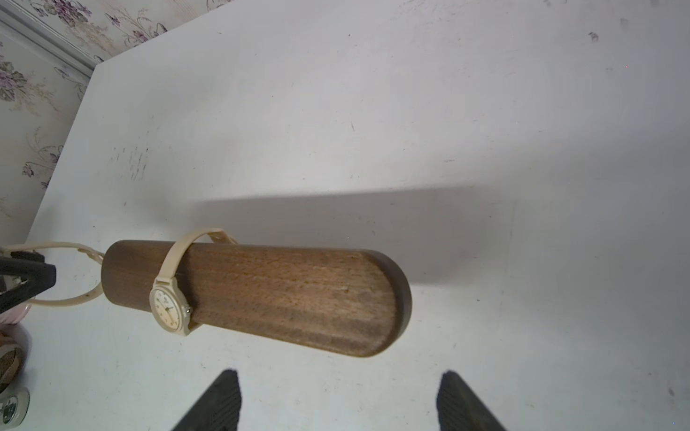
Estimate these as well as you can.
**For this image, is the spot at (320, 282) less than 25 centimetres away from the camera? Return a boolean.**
True

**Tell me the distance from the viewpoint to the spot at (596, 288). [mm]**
188 millimetres.

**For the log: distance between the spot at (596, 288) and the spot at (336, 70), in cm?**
27.8 centimetres.

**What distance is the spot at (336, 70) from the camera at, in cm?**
33.2 centimetres.

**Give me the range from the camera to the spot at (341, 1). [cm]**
36.4 centimetres.

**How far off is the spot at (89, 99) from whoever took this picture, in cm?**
60.1 centimetres.

